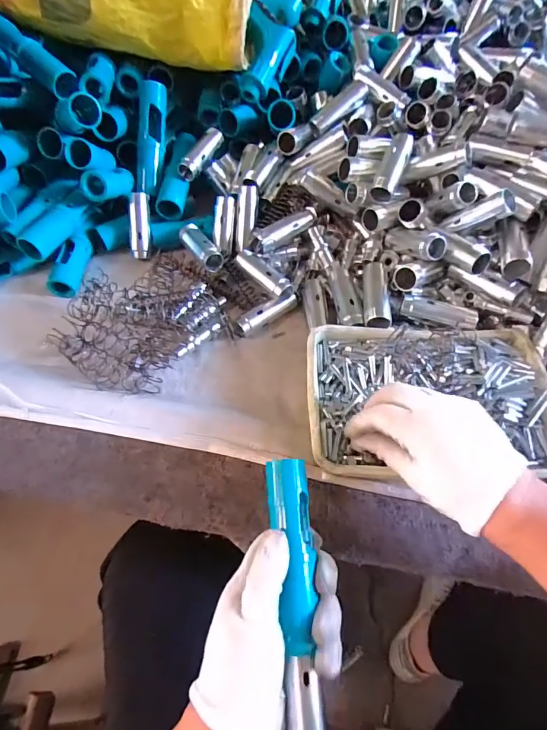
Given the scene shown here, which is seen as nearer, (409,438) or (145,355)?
(409,438)

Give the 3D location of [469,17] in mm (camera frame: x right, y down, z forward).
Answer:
(262, -464, 548)

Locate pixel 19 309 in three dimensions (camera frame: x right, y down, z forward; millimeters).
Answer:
(-266, -58, 430)

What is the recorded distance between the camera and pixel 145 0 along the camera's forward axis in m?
0.411

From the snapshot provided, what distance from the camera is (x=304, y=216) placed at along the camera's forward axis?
0.439 metres

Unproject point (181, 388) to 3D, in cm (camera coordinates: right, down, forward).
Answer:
(-8.6, 2.2, 38.3)

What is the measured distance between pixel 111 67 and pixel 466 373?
1.622ft

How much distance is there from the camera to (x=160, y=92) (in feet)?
1.501

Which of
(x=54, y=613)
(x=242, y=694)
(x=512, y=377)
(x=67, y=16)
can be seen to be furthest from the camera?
(x=54, y=613)

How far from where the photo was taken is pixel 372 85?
1.490ft

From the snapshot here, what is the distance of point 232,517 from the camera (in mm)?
344

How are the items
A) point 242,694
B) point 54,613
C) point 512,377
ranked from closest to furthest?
point 242,694 → point 512,377 → point 54,613

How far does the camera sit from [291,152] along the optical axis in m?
0.465

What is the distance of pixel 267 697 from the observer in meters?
0.238

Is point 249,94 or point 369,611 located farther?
point 369,611

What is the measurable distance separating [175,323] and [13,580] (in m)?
1.020

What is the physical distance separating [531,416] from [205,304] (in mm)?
315

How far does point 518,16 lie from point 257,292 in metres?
0.495

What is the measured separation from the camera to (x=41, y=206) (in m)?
0.441

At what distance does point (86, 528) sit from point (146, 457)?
0.953 m

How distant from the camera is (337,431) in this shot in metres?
0.338

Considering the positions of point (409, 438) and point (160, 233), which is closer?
point (409, 438)

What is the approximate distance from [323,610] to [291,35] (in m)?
0.563
